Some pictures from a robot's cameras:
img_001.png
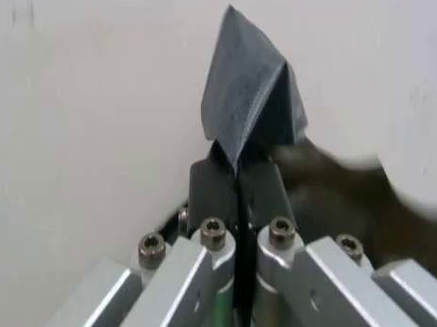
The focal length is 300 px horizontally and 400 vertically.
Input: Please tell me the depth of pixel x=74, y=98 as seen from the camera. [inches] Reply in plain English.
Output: About 15.1 inches from the camera.
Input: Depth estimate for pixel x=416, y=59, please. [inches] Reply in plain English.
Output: Depth: 25.0 inches.
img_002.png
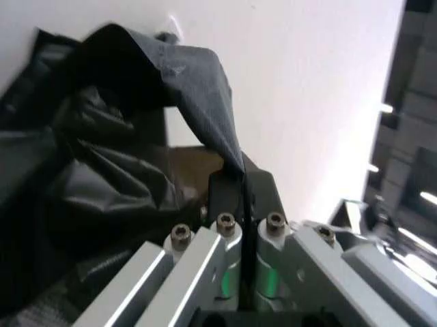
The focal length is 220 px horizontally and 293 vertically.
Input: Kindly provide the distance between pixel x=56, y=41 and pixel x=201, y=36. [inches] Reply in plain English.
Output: Estimated: 11.4 inches.
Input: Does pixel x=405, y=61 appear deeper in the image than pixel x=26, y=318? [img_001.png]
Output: Yes.
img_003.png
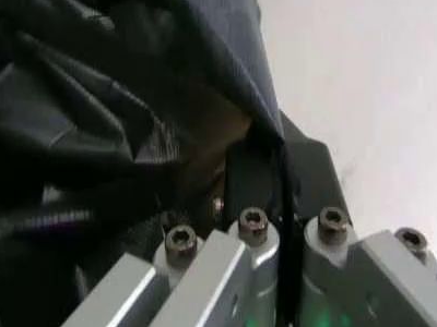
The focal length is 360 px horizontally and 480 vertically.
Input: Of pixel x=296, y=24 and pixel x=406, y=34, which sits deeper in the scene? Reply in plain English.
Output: Farther: pixel x=406, y=34
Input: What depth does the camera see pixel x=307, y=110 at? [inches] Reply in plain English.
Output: Somewhere near 24.1 inches.
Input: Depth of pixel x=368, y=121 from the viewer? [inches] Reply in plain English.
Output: Around 28.5 inches.
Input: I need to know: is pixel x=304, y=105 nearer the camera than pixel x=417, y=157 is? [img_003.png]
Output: Yes.
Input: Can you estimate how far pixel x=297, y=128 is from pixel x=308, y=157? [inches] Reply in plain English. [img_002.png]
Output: Straight line: 9.3 inches.
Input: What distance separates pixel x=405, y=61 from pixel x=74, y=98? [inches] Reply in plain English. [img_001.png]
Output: About 24.5 inches.
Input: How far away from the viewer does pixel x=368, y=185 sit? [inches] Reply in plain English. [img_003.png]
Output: Maybe 33.2 inches.
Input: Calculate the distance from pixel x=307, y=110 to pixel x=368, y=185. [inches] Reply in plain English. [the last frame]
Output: roughly 13.0 inches
